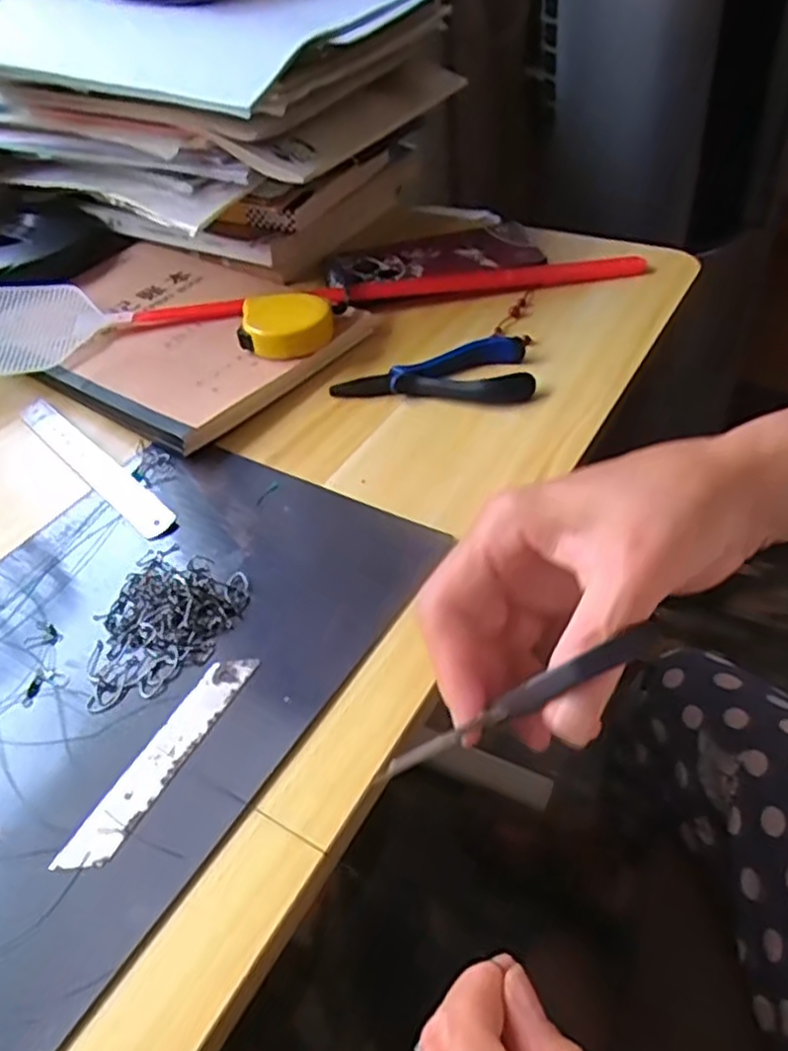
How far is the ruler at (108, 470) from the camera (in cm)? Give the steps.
Edges: (30, 404), (166, 533)
True size parallel to the image plane ≈ 11.0 cm
Size in the image = √((166 - 30)² + (533 - 404)²) = 187 px
Focal length ≈ 720 px
Depth = focal length · true size / size in the image = 720 · 11.0 / 187 = 42.4 cm
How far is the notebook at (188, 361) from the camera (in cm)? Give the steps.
Edges: (81, 277), (337, 359)
True size parallel to the image plane ≈ 19.1 cm
Size in the image = √((337 - 81)² + (359 - 277)²) = 269 px
Depth = focal length · true size / size in the image = 720 · 19.1 / 269 = 51.1 cm
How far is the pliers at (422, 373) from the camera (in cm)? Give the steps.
Edges: (329, 387), (535, 387)
True size parallel to the image plane ≈ 12.8 cm
Size in the image = 535 - 329 = 206 px
Depth = focal length · true size / size in the image = 720 · 12.8 / 206 = 44.7 cm
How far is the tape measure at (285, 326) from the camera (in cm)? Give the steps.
Edges: (239, 328), (334, 327)
True size parallel to the image plane ≈ 6.3 cm
Size in the image = √((334 - 239)² + (328 - 327)²) = 95 px
Depth = focal length · true size / size in the image = 720 · 6.3 / 95 = 47.7 cm
